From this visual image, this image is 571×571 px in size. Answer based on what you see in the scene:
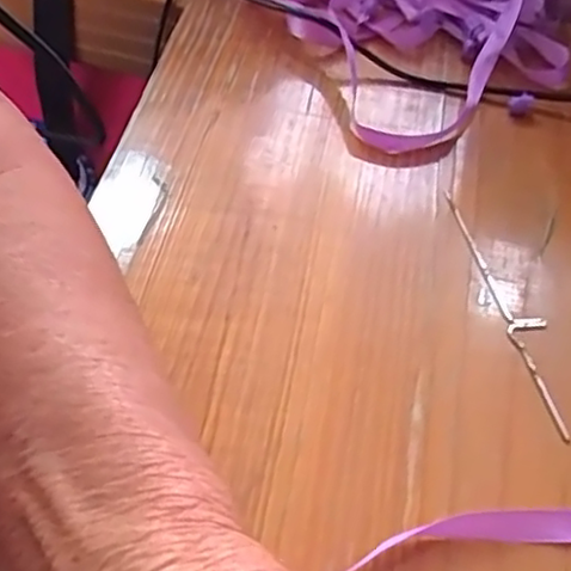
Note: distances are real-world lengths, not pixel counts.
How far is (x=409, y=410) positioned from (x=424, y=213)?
4.02 inches

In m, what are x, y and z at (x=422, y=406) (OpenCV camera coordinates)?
(0.046, 0.041, 0.269)

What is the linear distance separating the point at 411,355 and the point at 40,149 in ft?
0.482

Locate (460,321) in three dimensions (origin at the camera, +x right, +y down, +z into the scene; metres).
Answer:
(0.066, 0.014, 0.297)

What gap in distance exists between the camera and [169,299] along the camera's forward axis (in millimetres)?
293

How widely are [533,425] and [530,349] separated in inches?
1.38

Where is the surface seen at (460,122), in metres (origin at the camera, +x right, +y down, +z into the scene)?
(0.084, -0.078, 0.381)

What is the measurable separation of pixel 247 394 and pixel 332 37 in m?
0.212

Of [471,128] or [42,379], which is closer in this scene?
[42,379]

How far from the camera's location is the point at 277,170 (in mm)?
346

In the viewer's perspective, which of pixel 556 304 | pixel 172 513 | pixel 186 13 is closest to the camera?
pixel 172 513

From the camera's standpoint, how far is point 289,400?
0.269 metres

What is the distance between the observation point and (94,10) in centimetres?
51.2

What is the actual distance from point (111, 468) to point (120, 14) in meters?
0.403

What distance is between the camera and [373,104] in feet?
1.316

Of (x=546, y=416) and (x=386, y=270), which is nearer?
(x=546, y=416)

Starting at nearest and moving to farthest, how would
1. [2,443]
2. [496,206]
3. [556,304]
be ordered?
[2,443] < [556,304] < [496,206]

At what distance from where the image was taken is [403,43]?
421mm

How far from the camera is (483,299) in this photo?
0.307 metres

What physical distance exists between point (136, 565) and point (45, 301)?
0.284 feet

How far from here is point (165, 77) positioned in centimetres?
39.5

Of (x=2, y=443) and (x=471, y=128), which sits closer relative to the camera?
(x=2, y=443)

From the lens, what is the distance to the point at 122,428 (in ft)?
0.601
